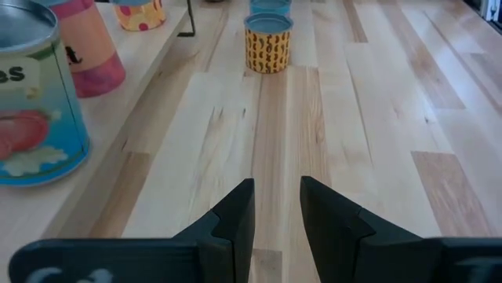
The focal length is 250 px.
axial distance tip to the tomato can @ [44, 137] (cm):
6.3
lateral correction for the tomato can @ [44, 137]:
left
vertical aim offset for the yellow can @ [269, 26], gripper frame (cm):
up 8.6
the yellow can @ [269, 26] forward distance from tips along the approach axis (cm):
25.7
